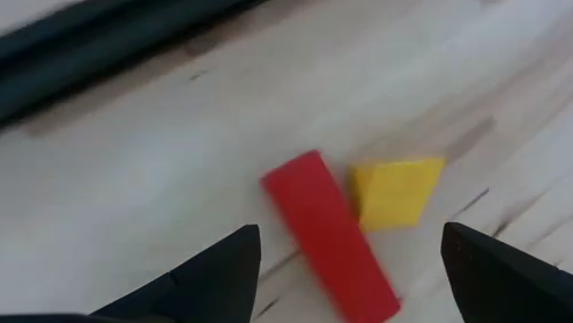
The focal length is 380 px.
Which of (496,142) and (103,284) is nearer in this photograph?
(103,284)

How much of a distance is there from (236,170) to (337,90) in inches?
2.18

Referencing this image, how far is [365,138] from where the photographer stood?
0.536 ft

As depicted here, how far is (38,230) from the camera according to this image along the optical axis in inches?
5.51

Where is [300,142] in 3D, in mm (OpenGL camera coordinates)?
(6, 8, -158)

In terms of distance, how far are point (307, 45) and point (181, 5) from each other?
52mm

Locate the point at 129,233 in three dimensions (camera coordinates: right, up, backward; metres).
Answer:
(-0.059, -0.027, -0.145)

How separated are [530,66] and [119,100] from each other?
19.1 centimetres

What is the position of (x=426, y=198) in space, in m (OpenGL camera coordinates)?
(0.059, -0.016, -0.153)

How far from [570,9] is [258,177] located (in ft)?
0.610

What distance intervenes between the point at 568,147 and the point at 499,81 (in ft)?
0.174

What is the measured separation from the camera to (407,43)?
17.0 cm

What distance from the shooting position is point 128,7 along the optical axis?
136 mm

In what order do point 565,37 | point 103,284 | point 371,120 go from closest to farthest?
1. point 103,284
2. point 371,120
3. point 565,37

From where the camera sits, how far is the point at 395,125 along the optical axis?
16.6cm

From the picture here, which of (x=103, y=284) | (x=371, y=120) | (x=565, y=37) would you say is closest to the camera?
(x=103, y=284)

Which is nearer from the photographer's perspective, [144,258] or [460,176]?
[144,258]

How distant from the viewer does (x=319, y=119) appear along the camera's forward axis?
160mm

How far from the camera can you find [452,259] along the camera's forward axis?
95 millimetres

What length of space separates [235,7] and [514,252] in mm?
131

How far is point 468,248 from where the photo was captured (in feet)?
0.282

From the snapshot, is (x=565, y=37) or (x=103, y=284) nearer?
(x=103, y=284)

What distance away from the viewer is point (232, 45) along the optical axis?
156mm
